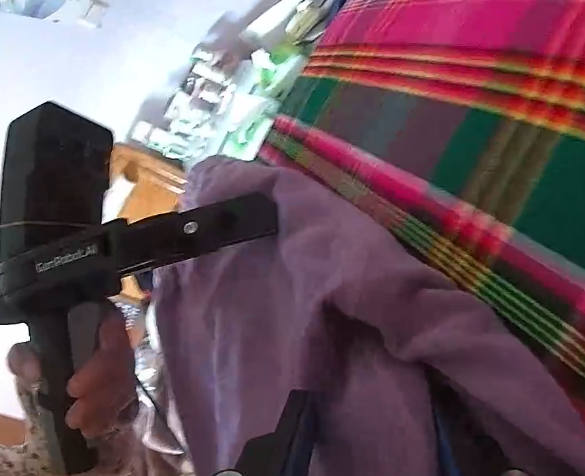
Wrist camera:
Query: Between the spot at pixel <538, 88> and the spot at pixel <532, 367>, which is further from where the shot was taken?
Result: spot at pixel <538, 88>
Query: Where along the depth axis is the spot at pixel <45, 268>, counting from the camera (m)? Number only.
Result: 0.16
Query: For the spot at pixel <131, 132> and the spot at pixel <92, 185>, how much farther from the camera is the first (m)? Number only.
Result: 1.22
Query: distance from camera to the spot at pixel <420, 65> (m)? Number only.
Result: 0.19
